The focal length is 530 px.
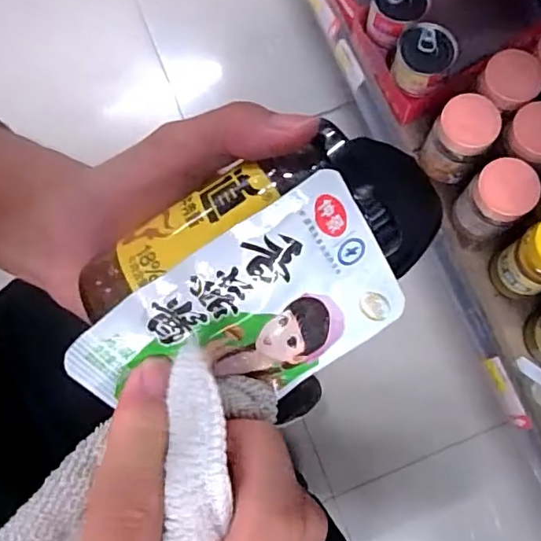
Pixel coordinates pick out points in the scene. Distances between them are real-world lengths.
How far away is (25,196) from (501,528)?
0.862 metres

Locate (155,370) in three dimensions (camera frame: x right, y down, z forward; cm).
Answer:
(-3.5, 3.1, 16.5)

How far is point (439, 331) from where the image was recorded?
88.6 cm

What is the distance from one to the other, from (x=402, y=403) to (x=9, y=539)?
80.1 cm

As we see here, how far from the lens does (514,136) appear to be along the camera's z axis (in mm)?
633

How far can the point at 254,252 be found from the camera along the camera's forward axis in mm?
160

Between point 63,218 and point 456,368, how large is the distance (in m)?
0.790

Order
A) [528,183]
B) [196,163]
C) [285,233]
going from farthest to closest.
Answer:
[528,183]
[196,163]
[285,233]

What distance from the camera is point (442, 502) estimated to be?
0.826m

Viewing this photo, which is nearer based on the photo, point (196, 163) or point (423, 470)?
point (196, 163)

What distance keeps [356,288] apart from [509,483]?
82.8 centimetres

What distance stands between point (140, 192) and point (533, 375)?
62.7 cm

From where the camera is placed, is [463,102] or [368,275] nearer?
[368,275]

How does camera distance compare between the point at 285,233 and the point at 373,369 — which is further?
the point at 373,369

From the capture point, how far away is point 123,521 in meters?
0.139

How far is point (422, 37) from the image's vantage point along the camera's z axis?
0.675m

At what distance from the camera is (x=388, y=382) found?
89.0 centimetres

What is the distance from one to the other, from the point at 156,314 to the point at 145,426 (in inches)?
1.28

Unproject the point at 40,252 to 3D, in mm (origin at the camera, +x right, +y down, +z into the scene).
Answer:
(-91, -7, 218)

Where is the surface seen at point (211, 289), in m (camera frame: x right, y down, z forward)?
(-0.018, 0.006, 0.163)

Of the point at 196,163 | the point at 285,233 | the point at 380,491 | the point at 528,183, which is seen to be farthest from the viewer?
the point at 380,491

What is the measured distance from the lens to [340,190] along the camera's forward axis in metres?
0.159

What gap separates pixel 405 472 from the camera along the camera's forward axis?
0.838 metres
